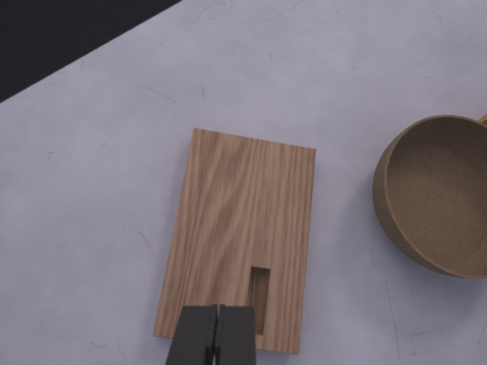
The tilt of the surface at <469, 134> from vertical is 10°.
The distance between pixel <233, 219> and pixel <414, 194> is 12.6 cm.
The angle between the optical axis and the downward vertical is 17°.
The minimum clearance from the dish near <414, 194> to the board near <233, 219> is 3.8 cm.
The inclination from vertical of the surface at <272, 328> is 90°.
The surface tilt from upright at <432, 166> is 90°.
